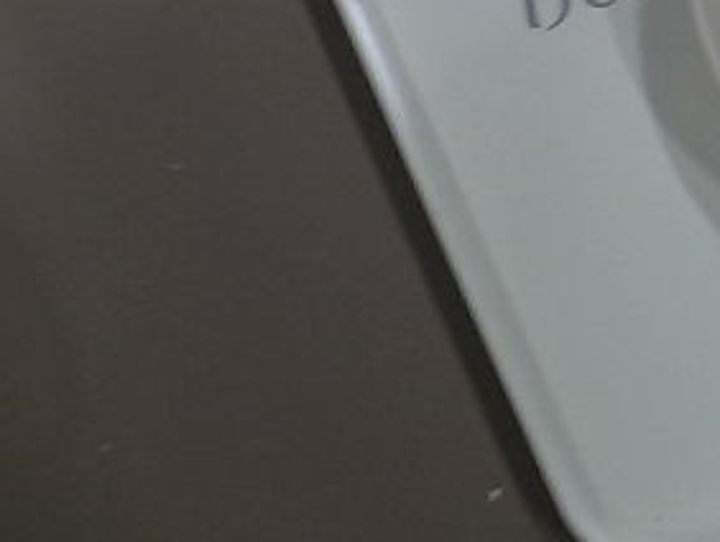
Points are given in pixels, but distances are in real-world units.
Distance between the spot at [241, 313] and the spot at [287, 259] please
Somewhere around 2 centimetres.
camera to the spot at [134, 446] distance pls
About 37 centimetres.
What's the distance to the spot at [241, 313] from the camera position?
Maybe 38 centimetres.
